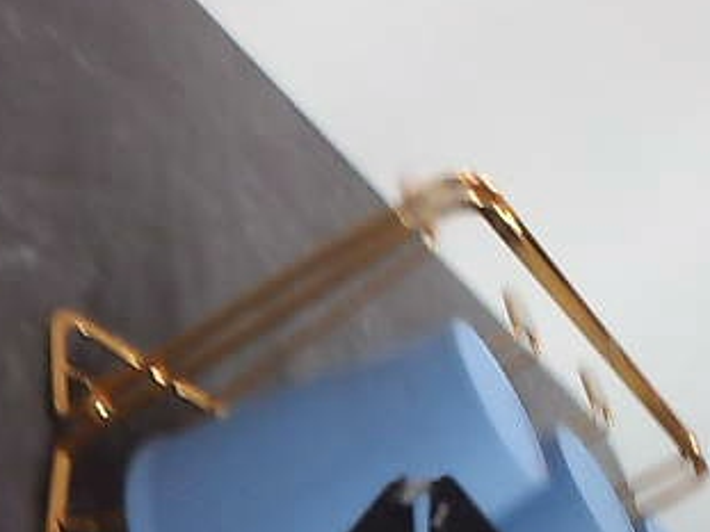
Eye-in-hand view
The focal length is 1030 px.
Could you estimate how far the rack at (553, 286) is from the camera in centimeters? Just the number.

36.8

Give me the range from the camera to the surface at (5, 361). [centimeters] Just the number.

38.1

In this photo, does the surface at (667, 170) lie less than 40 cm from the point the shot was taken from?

nope

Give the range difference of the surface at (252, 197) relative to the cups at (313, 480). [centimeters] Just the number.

37.2

